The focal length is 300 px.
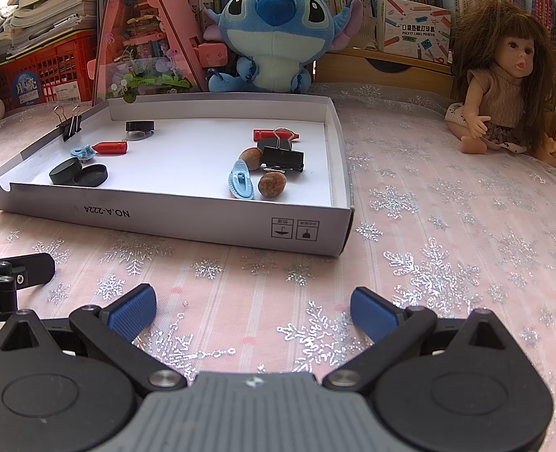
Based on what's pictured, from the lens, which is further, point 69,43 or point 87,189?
point 69,43

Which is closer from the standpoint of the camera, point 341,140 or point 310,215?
point 310,215

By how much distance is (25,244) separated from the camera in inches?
6.68

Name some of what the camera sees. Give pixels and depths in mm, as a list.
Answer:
- shallow white cardboard tray [177, 221]: 175 mm
- red cap [265, 134]: 297 mm
- doll [500, 81]: 311 mm
- blue plush [273, 24]: 298 mm
- black binder clip [283, 157]: 241 mm

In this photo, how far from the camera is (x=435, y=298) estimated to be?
0.518 feet

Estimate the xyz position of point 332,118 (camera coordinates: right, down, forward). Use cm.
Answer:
(5.6, -10.7, 29.1)

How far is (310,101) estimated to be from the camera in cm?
33.7

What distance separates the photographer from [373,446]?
1.54 inches

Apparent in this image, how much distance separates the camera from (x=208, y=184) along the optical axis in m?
0.236

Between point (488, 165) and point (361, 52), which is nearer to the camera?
point (488, 165)

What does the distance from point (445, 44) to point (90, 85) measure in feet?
2.004

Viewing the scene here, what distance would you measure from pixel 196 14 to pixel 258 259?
45.4cm

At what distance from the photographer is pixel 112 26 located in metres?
0.299

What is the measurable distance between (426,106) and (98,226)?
1.515 feet

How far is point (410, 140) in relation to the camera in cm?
33.1

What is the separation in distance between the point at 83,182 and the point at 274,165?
6.57 inches

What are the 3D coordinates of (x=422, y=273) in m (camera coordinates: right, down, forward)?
(0.089, 0.029, 0.173)

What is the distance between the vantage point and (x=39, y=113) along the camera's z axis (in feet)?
1.357
